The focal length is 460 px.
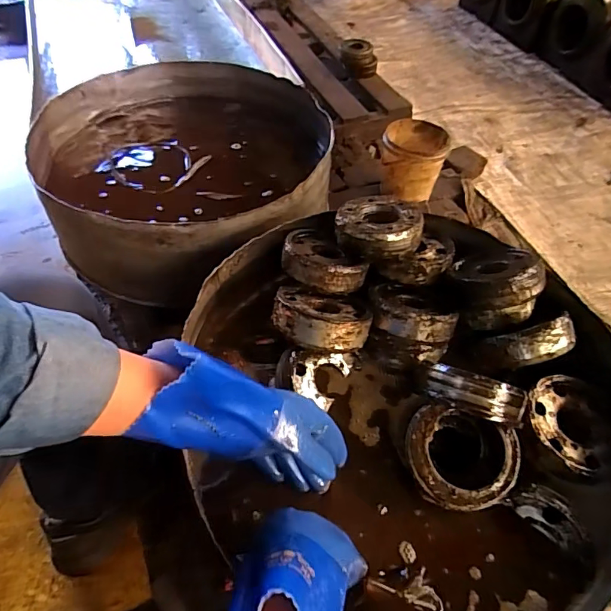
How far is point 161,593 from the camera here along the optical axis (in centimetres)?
66.4

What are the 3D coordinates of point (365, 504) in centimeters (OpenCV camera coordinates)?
(6.4, 21.2, 49.0)

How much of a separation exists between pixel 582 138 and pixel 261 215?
1.127 m

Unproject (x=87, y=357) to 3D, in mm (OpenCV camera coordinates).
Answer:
(-157, 37, 332)

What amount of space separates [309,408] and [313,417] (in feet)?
0.036

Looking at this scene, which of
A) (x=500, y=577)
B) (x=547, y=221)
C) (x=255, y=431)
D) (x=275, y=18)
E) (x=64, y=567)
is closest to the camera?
(x=255, y=431)

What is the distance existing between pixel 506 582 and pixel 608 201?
108.6 cm

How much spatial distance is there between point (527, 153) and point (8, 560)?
4.785 ft

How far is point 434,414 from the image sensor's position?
0.493m

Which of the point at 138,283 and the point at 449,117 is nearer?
the point at 138,283

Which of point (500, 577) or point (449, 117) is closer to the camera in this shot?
point (500, 577)

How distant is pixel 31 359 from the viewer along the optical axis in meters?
0.300

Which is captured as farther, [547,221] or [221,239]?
[547,221]

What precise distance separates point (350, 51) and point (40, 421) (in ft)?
4.184

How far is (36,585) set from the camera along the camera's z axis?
0.669m

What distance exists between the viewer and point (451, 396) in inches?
19.05

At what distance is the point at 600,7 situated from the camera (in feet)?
4.249

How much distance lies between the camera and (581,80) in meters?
1.440

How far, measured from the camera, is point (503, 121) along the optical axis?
1341 mm

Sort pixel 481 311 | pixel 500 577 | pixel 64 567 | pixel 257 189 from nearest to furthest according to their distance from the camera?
1. pixel 500 577
2. pixel 481 311
3. pixel 64 567
4. pixel 257 189

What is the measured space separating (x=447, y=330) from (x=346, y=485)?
0.222m

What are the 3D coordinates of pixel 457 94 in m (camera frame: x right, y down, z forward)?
(0.479, -0.663, 1.428)

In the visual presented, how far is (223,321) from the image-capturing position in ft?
2.147
